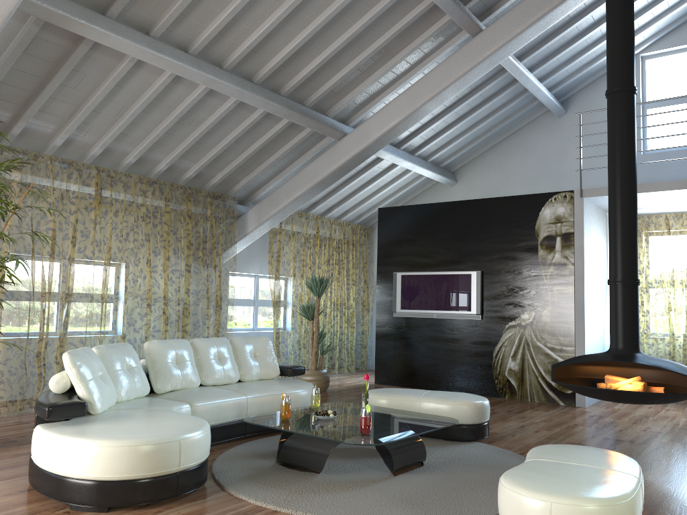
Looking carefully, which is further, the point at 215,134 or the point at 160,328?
the point at 160,328

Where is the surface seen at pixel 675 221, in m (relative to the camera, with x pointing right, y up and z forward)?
(6.97, 0.75, 12.50)

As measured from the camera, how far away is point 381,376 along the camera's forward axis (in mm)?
8655

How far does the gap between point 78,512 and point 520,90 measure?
7.60 metres

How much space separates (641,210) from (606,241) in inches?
23.2

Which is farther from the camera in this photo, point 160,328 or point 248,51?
point 160,328

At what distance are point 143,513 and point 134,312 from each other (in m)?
8.67

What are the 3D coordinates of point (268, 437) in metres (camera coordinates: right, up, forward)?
(-0.62, -1.49, 4.91)

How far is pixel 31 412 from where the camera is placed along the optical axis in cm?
585

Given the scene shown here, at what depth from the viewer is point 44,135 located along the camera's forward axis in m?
5.95

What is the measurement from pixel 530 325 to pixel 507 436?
248 cm

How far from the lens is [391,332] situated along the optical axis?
28.3ft

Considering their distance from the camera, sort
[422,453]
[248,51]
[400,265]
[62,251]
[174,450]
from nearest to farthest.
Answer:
[174,450] < [422,453] < [248,51] < [400,265] < [62,251]

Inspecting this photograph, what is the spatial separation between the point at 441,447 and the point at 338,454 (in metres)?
0.88

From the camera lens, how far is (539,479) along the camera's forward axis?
2652 millimetres

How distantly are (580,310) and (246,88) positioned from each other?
4.61 meters

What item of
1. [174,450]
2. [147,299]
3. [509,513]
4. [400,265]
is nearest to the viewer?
[509,513]

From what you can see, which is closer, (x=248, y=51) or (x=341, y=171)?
(x=248, y=51)

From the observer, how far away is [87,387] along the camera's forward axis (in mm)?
3757

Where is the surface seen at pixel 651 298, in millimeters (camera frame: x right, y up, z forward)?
(6464, -867, 12503)

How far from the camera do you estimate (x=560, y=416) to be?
20.8ft

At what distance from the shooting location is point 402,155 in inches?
338

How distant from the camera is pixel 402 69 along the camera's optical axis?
277 inches
